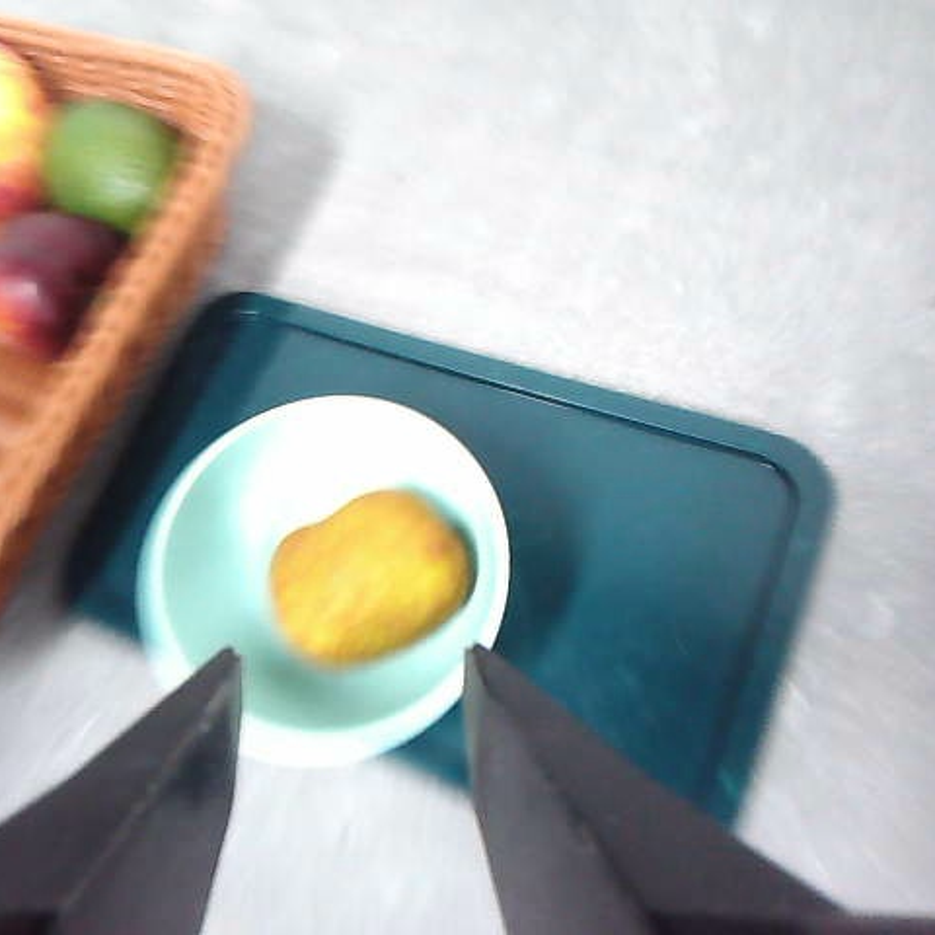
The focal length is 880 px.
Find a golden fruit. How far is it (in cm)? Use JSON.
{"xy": [371, 577], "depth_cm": 28.6}
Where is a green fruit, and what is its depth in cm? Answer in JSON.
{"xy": [110, 164], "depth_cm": 35.8}
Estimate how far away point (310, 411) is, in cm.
30.9
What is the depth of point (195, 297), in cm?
40.5
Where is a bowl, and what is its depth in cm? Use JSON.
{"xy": [207, 565], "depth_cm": 31.4}
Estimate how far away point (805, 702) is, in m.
0.29
